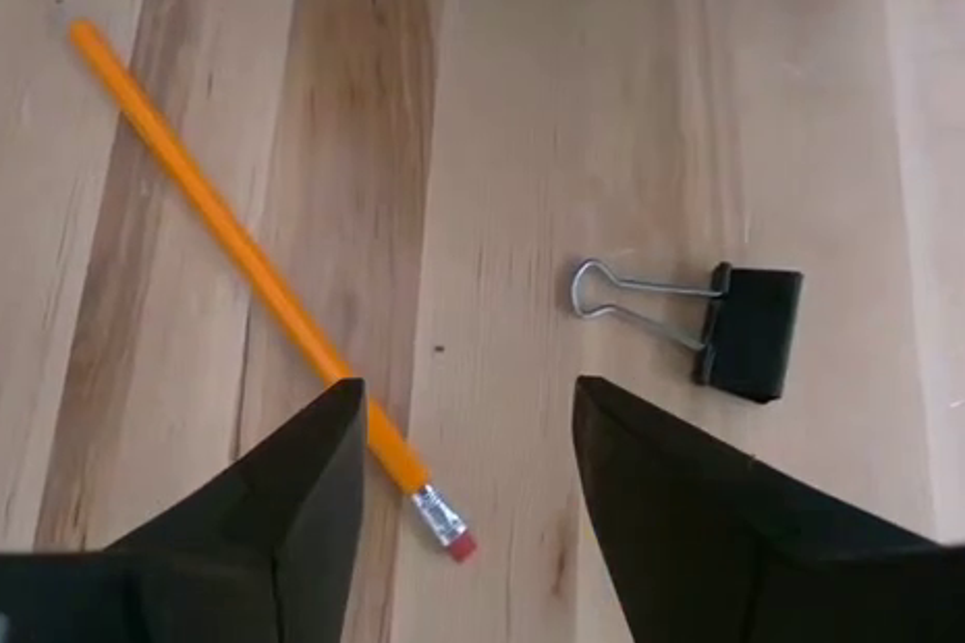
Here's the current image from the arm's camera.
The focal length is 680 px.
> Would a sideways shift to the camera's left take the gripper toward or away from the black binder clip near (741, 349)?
away from
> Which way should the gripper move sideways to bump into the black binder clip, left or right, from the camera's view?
right
